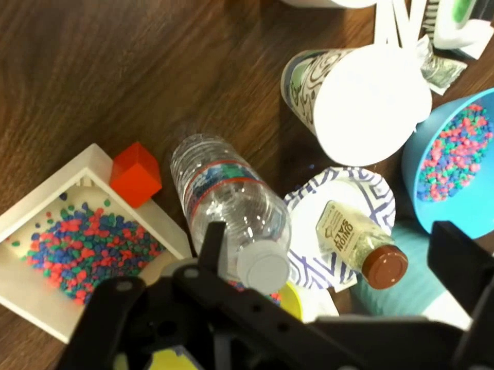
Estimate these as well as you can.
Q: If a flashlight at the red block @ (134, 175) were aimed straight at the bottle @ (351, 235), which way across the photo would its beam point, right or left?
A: Right
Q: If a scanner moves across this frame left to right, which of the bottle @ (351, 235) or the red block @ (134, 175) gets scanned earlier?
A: The red block
